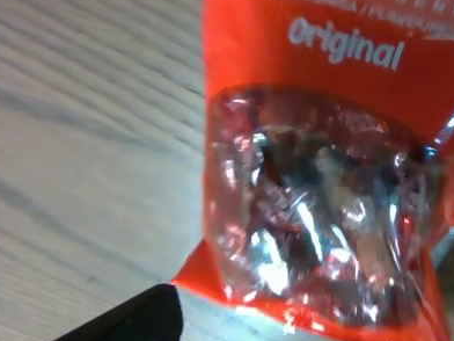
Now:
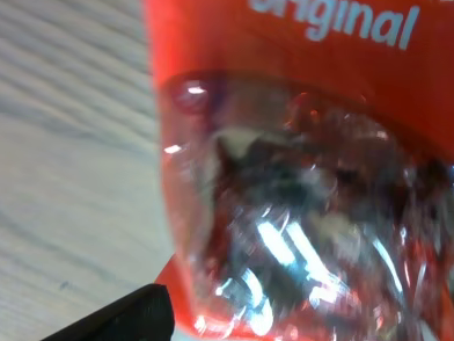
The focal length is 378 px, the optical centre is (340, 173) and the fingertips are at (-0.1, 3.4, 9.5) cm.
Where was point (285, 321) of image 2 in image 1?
[299, 286]
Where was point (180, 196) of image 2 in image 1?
[220, 182]
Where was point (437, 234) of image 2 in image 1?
[420, 206]
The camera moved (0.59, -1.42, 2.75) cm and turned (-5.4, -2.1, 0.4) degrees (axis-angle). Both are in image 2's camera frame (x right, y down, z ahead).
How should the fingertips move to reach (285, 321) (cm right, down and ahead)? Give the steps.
Match in image 1: (299, 286)
Lens distortion: small
Corrected for the turn = (299, 286) rotated by (5.4, 2.1, -0.4) degrees = (314, 248)
Shift in y = 248 - 321 = -73 px
Pixels from centre = 248 - 173 = 75 px
Depth = (focal length · move down - pixels from centre · move ahead) / shift = (378 · (-1.42) - 75 · 2.75) / (-73) = (-536.76 - 206.25) / (-73) = -743.01 / (-73) = 10.2 cm
Right of the camera = (x - centre x) · depth / focal length = (285 - 340) · 10.2 / 378 = -1.5 cm
Down from the camera = (y - centre y) · depth / focal length = (321 - 173) · 10.2 / 378 = 4.0 cm
Offset = (right, down, depth) - fingertips = (-1.5, 4.0, 10.2) - (-0.1, 3.4, 9.5) = (-1.4, 0.6, 0.7) cm
Would closing now pinch that exact spot? yes
